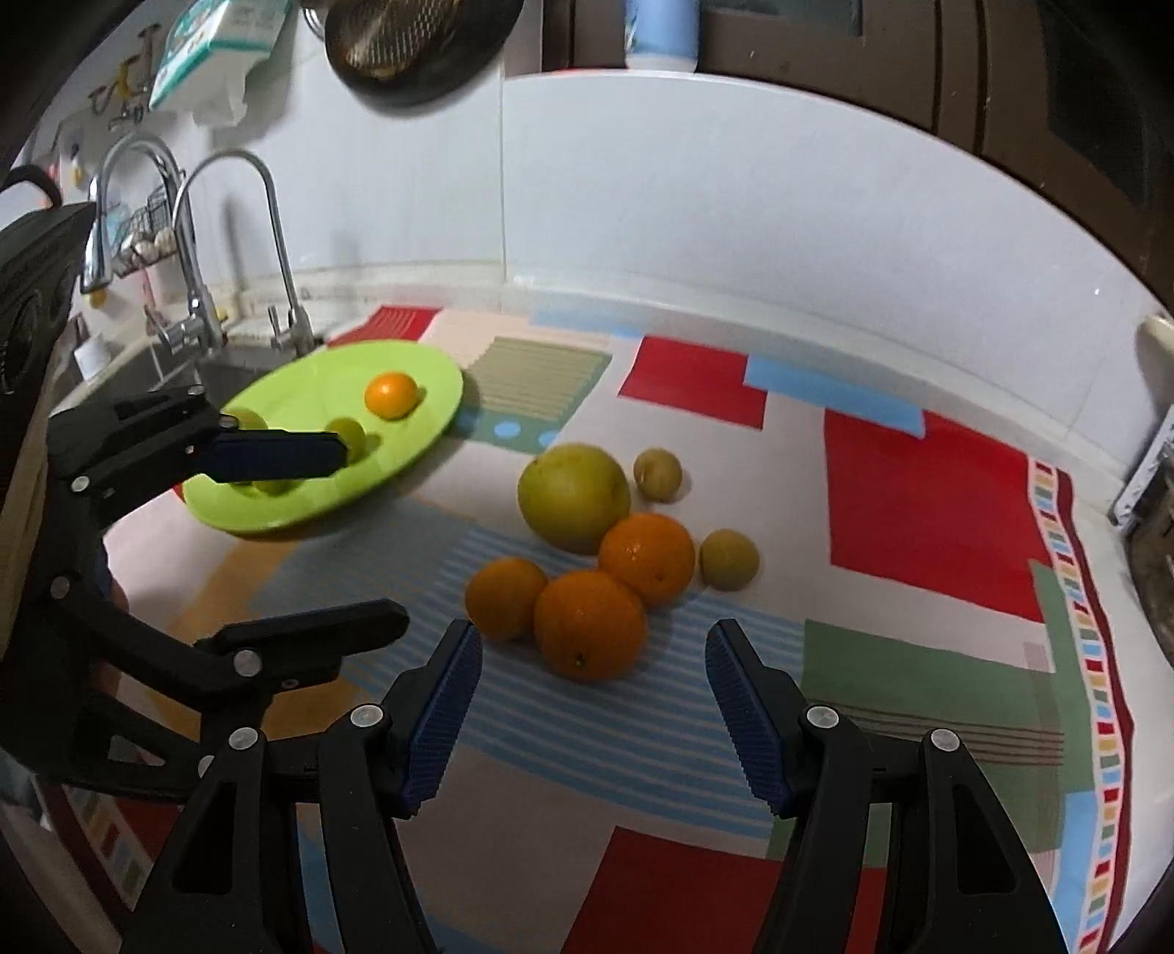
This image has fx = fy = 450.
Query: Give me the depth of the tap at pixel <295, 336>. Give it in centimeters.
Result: It's 38.9 centimeters away.
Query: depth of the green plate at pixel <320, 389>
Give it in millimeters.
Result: Depth: 315 millimeters.
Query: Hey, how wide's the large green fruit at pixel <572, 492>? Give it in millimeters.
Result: It measures about 46 millimeters.
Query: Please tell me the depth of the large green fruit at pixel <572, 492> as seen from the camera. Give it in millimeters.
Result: That's 188 millimeters.
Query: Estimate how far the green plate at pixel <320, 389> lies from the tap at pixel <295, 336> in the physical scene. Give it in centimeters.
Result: Looks like 15.2 centimeters.
